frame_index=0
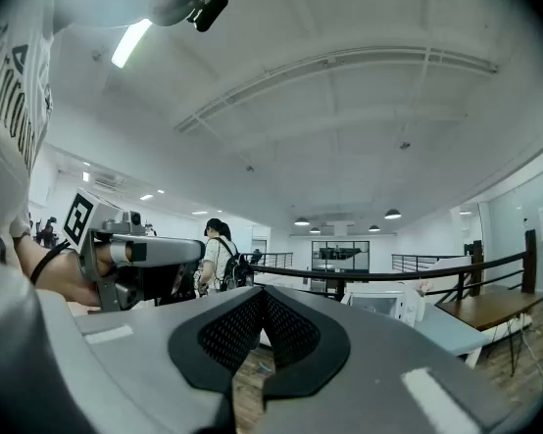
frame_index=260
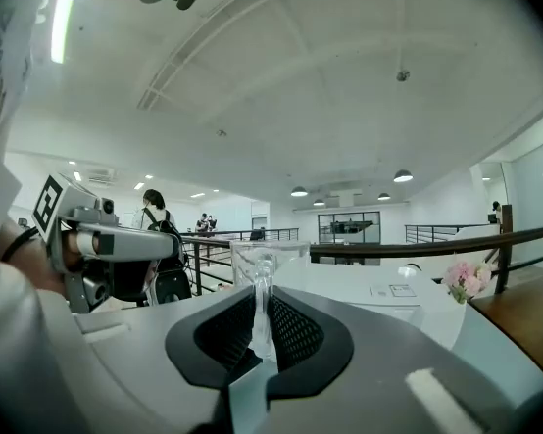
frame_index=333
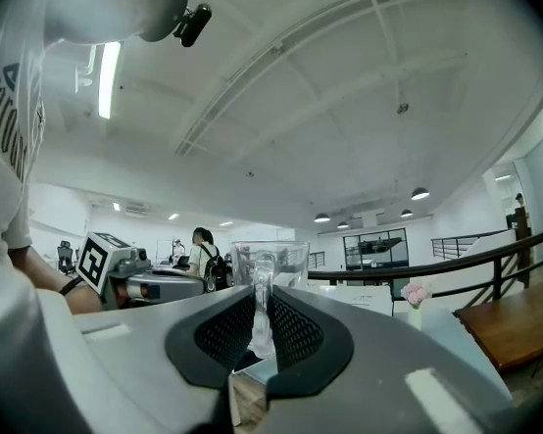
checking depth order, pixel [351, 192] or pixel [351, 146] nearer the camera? pixel [351, 146]
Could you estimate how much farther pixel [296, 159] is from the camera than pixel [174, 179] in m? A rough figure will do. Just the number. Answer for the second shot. 1.9
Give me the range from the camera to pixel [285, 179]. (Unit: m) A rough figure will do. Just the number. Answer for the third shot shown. 4.7
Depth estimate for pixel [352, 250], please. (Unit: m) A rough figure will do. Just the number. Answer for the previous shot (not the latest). 0.8
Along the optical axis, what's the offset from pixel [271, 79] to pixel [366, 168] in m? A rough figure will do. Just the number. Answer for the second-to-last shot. 3.1
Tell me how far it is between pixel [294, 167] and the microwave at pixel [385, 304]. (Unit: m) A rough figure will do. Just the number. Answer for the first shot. 3.9
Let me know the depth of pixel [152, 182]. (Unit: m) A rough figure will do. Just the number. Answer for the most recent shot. 2.6
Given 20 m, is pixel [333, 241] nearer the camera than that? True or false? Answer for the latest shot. true
